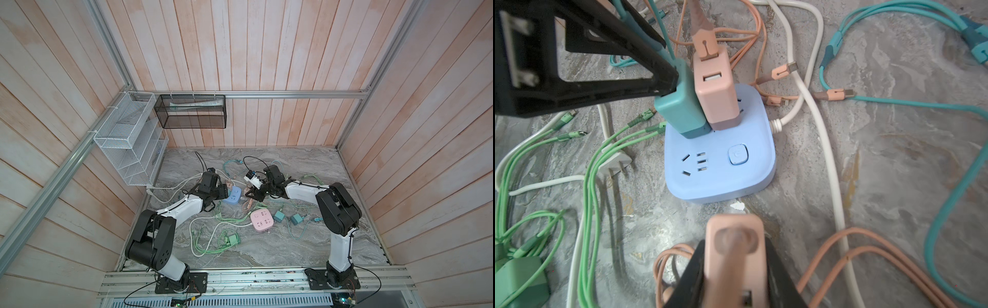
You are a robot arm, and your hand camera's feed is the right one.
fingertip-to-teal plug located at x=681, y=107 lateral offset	left by 3 cm
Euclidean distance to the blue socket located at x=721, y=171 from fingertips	5 cm
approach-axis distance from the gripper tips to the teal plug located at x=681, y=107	6 cm
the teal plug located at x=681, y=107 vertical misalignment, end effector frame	up by 6 cm
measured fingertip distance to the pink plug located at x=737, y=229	3 cm
